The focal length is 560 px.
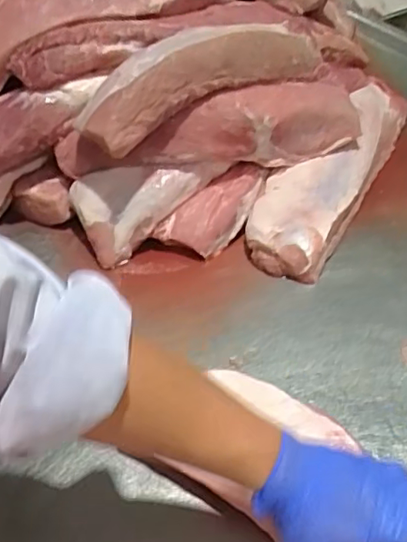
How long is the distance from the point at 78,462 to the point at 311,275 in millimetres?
371

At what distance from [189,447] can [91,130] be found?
49.5cm

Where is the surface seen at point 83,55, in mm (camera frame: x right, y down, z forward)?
(-157, -283, 804)

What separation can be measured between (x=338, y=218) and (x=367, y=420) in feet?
1.066

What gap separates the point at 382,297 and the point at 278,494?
386mm

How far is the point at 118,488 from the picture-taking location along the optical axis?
55.5cm

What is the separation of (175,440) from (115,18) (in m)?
0.647

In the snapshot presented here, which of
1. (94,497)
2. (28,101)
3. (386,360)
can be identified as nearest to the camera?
(94,497)

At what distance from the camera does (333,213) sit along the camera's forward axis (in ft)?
2.552

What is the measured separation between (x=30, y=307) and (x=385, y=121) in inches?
31.68

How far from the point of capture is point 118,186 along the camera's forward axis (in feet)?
2.662

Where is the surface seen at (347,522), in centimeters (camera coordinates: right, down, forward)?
(10.2, 17.9, 38.0)

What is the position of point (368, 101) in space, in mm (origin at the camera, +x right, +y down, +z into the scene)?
(276, -281, 958)

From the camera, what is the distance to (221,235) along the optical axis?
81.1 cm

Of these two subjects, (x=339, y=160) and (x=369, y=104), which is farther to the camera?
(x=369, y=104)

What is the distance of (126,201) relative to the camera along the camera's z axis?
79.4 cm

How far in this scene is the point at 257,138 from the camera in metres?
0.810

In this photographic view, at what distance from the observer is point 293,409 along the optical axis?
54.4 cm

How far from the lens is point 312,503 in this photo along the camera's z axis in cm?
38.6

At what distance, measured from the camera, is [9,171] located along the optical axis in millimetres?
871

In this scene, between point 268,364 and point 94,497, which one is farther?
point 268,364

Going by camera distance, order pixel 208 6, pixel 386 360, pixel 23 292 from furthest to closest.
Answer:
pixel 208 6 → pixel 386 360 → pixel 23 292

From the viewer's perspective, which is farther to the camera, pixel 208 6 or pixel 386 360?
pixel 208 6
